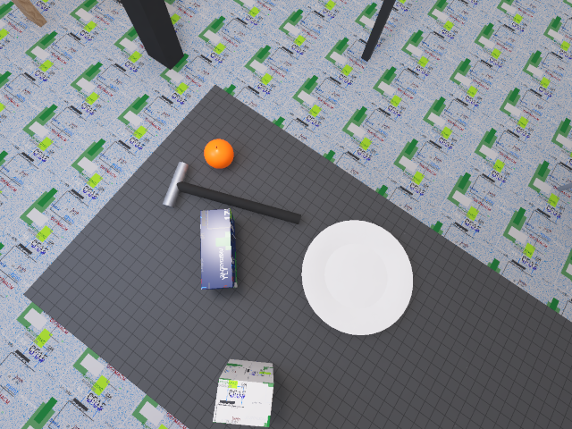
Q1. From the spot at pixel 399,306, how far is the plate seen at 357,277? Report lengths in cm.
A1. 11 cm.

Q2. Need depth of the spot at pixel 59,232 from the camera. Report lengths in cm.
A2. 152 cm.

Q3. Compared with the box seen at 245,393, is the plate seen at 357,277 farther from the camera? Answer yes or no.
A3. Yes.

